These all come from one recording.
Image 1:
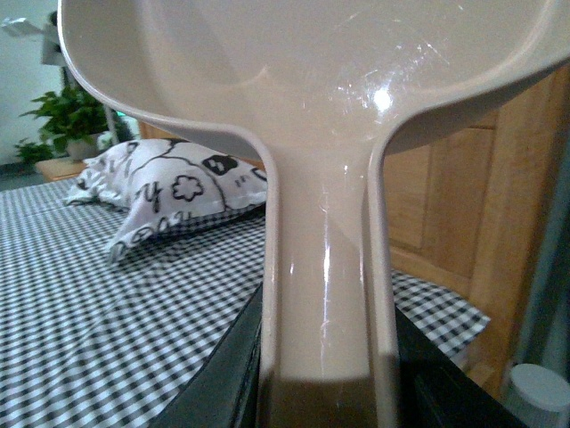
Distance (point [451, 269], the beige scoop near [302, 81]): 51.6 centimetres
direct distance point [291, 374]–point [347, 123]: 11.2 centimetres
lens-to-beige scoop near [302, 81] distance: 17.2 centimetres
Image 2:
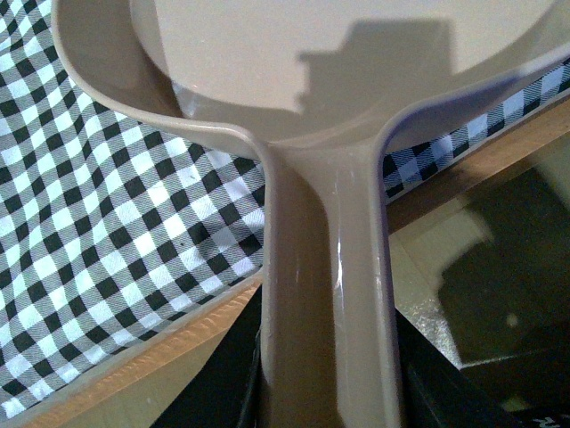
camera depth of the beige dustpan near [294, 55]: 17.5 centimetres
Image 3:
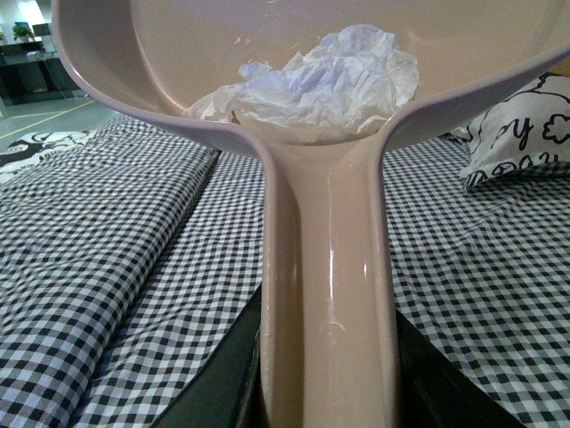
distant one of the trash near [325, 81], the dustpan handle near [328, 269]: the trash
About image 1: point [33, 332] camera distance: 51.5 centimetres
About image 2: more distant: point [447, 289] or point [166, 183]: point [447, 289]
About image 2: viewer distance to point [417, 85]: 16.0 centimetres
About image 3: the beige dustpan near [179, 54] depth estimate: 18.8 centimetres
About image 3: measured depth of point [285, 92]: 13.7 centimetres
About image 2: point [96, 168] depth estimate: 20.8 centimetres
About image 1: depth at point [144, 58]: 18.9 centimetres
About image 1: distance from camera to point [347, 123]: 15.6 centimetres
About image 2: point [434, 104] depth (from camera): 8.3 centimetres
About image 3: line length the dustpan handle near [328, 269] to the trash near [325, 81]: 7.9 centimetres
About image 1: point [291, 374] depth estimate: 7.8 centimetres
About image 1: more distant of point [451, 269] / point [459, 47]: point [451, 269]
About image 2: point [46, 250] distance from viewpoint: 20.8 centimetres
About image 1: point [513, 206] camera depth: 49.0 centimetres
